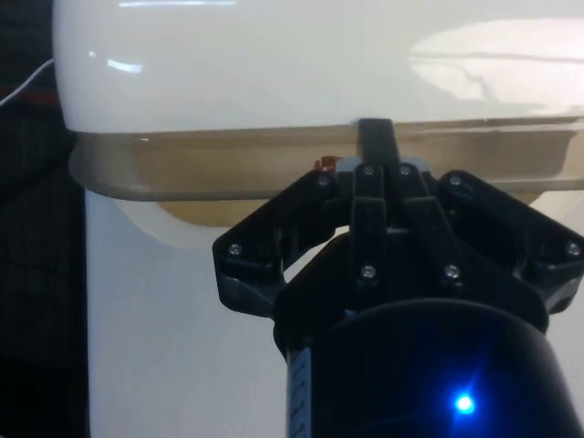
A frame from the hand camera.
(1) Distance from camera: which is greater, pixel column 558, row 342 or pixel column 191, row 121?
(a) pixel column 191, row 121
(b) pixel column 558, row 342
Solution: (b) pixel column 558, row 342
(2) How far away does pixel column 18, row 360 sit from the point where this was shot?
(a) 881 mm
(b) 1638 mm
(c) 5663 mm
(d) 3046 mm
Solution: (b) 1638 mm
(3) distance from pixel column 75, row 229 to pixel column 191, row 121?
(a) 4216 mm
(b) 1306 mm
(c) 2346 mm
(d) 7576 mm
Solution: (b) 1306 mm
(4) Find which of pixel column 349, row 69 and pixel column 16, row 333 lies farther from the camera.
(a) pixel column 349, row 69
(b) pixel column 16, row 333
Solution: (b) pixel column 16, row 333
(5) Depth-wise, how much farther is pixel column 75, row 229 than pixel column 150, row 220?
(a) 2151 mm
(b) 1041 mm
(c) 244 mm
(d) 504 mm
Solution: (b) 1041 mm
